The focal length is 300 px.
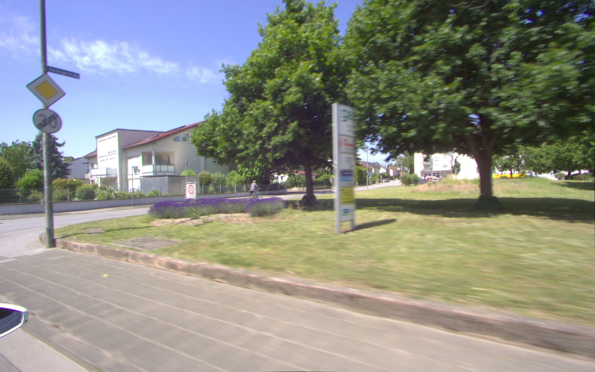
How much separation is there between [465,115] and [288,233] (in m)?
6.42

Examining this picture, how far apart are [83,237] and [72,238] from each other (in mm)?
350

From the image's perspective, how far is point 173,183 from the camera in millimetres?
29384

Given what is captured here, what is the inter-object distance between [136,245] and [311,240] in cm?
365

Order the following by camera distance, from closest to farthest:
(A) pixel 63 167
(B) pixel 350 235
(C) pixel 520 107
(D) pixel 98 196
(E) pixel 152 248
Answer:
(E) pixel 152 248
(B) pixel 350 235
(C) pixel 520 107
(D) pixel 98 196
(A) pixel 63 167

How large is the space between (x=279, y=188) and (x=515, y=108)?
116ft

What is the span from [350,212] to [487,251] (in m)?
3.26

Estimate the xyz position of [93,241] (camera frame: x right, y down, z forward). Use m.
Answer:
(-4.71, 1.11, 7.02)

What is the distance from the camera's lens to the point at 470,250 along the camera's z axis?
4.87 m

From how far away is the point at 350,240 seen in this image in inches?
239

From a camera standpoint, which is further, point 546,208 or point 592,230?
point 546,208

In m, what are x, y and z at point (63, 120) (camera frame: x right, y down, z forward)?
(-6.10, -1.78, 7.90)

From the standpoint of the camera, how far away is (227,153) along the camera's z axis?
48.0 ft

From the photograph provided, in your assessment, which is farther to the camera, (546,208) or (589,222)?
(546,208)

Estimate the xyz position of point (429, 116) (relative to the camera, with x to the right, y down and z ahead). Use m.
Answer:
(3.79, -2.06, 8.73)

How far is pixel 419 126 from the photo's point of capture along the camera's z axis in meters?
10.4

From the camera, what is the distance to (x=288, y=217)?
34.2 ft

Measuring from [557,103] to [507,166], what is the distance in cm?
3561

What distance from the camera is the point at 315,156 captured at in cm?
1519

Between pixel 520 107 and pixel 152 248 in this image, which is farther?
pixel 520 107

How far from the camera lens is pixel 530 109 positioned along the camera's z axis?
836cm

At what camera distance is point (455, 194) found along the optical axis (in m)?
24.5

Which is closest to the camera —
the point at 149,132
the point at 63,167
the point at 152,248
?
the point at 152,248
